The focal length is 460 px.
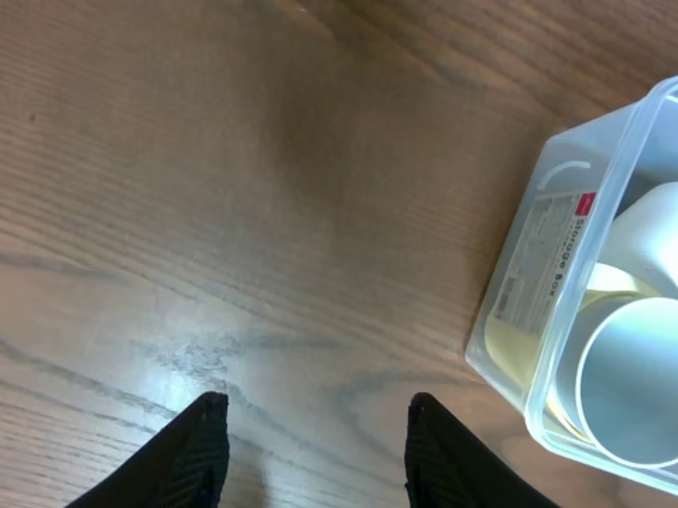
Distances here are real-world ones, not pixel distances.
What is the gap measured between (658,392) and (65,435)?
1.078 feet

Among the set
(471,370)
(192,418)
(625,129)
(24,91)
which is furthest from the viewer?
(471,370)

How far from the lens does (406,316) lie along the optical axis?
1.000 ft

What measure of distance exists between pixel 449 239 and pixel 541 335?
10.5 cm

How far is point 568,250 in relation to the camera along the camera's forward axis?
0.743 ft

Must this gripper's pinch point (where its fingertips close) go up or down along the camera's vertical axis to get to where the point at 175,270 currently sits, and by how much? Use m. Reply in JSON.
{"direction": "up", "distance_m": 0.025}

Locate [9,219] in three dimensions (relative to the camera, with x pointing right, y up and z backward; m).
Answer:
(-0.196, 0.021, -0.258)

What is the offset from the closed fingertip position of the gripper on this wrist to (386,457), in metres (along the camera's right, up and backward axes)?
(0.039, -0.103, -0.216)

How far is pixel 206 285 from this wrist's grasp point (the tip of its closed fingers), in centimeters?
20.2

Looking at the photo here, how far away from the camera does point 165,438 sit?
0.071 metres

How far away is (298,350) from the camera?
0.294m

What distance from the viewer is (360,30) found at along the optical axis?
28.6 centimetres

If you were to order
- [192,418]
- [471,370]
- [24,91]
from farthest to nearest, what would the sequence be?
1. [471,370]
2. [24,91]
3. [192,418]

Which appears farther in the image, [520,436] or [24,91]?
[520,436]

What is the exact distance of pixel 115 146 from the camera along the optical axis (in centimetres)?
26.6

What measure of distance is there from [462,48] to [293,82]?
111 millimetres

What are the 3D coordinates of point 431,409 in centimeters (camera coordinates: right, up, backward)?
(1.7, -2.9, -8.5)

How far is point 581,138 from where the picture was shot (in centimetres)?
26.5

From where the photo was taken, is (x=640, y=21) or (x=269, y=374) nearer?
(x=269, y=374)

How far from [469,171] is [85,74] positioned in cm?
24.3

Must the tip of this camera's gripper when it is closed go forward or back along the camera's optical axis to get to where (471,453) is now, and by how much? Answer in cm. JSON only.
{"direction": "back", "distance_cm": 2.6}

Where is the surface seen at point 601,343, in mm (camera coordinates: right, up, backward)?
(123, -42, -224)

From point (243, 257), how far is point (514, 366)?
0.540ft

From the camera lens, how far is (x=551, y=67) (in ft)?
1.013

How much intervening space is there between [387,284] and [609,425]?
0.139m

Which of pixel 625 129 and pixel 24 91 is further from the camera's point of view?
pixel 24 91

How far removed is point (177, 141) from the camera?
27.2 centimetres
